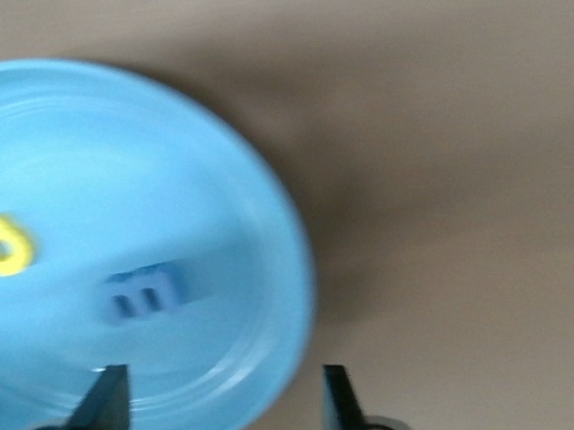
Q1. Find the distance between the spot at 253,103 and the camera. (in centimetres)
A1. 19.9 cm

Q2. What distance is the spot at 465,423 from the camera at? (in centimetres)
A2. 27.3 cm

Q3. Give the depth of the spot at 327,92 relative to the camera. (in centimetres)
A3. 20.0 cm

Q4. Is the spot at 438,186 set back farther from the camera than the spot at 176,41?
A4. Yes

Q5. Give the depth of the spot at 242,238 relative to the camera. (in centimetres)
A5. 21.2 cm

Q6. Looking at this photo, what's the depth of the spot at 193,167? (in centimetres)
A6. 19.9 cm

